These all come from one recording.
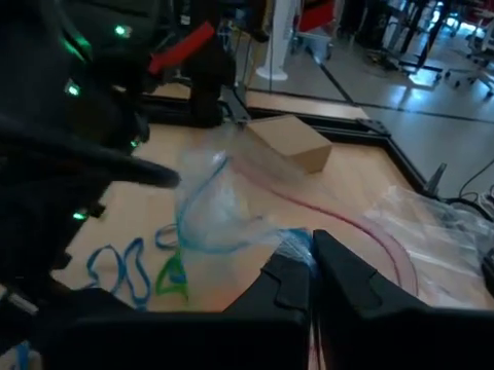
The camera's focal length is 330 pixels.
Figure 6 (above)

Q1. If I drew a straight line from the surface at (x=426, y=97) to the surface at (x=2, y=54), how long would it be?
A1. 386.3 centimetres

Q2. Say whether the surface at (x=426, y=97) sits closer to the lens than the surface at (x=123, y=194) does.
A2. no

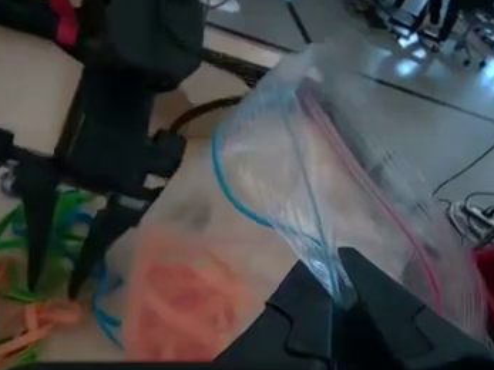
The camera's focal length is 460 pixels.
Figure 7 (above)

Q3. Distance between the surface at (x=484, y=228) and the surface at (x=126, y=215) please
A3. 219.7 centimetres

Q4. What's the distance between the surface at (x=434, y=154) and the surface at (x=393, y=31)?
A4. 194.0 centimetres

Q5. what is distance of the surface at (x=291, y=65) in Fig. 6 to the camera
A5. 341.4 centimetres

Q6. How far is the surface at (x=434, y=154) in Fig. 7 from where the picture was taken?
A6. 267.5 centimetres

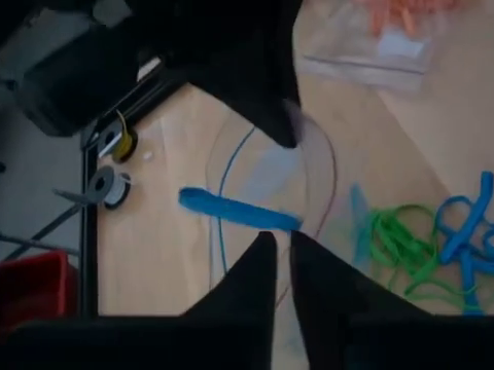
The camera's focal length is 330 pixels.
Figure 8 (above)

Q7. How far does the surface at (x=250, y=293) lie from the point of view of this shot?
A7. 6.5 centimetres

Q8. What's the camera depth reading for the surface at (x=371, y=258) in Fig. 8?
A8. 30.0 centimetres

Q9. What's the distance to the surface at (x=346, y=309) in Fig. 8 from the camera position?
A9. 6.0 centimetres

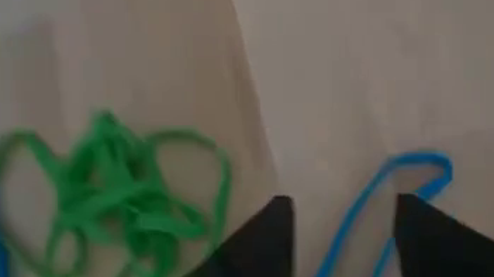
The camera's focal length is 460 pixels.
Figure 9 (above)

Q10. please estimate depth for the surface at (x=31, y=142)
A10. 21.3 centimetres

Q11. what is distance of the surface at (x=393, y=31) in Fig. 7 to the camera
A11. 416.0 centimetres

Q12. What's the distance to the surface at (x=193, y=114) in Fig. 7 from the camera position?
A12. 53.8 centimetres

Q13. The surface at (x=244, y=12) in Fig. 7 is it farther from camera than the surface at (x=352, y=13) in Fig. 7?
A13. no

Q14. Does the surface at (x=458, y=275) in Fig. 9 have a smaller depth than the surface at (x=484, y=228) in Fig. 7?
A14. yes

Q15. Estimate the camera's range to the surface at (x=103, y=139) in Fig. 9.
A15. 19.4 centimetres

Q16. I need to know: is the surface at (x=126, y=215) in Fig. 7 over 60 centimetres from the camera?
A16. no

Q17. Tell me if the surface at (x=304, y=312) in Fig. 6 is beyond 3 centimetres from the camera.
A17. yes

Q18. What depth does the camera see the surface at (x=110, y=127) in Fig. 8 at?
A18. 59.2 centimetres

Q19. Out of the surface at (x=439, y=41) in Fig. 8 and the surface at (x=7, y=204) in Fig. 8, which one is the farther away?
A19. the surface at (x=7, y=204) in Fig. 8

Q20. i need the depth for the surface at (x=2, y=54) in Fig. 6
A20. 14.0 centimetres

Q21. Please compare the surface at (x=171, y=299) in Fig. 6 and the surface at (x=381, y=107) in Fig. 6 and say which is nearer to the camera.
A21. the surface at (x=171, y=299) in Fig. 6

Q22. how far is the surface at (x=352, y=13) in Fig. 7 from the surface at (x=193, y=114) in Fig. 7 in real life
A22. 400.2 centimetres

